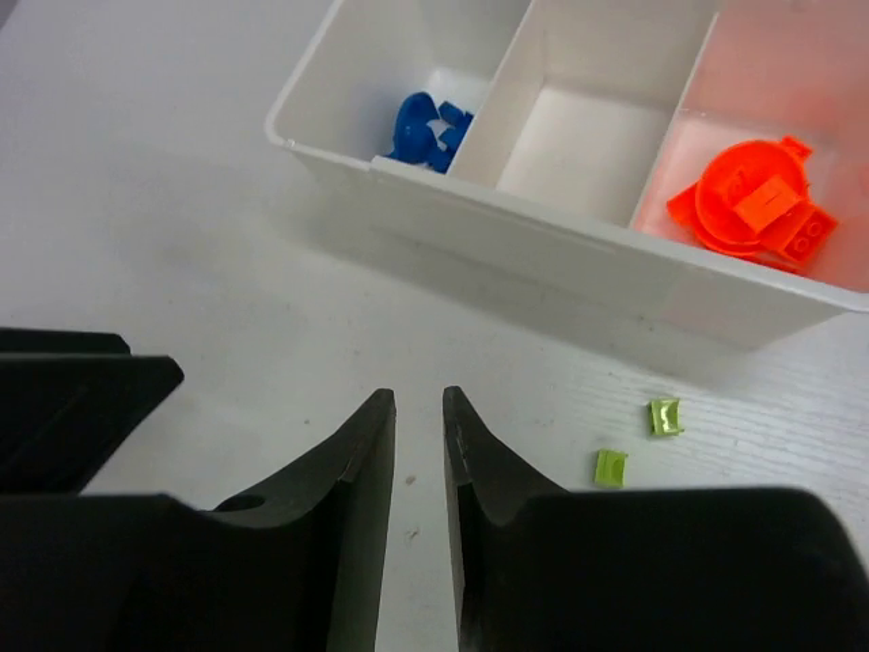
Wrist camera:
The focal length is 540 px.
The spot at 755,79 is 3.4 centimeters above the table.
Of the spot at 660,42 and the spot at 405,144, the spot at 660,42 is higher.
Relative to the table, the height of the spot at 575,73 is 1.6 centimeters.
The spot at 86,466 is 12.5 centimeters above the table.
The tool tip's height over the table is 14.0 centimeters.
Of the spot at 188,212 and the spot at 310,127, the spot at 188,212 is lower.
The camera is 28.2 centimeters above the table.
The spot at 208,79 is 0.0 centimeters above the table.
